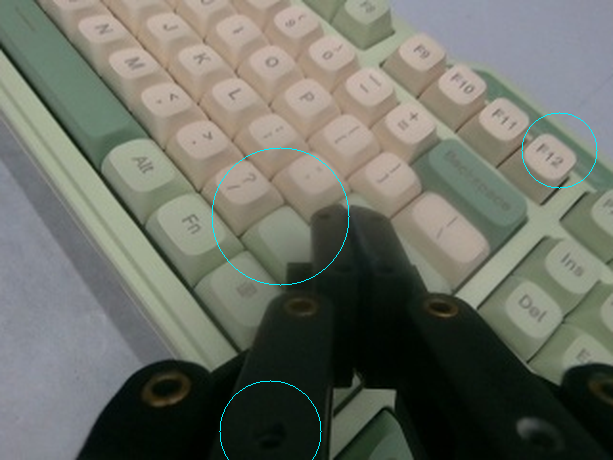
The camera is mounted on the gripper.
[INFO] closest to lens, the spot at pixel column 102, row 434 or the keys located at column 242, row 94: The spot at pixel column 102, row 434.
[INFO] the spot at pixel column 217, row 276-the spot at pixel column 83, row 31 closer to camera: The spot at pixel column 217, row 276.
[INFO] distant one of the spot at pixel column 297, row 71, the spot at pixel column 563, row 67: The spot at pixel column 563, row 67.
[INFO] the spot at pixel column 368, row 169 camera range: 12.7 centimeters.
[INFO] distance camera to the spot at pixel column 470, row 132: 14.1 centimeters.
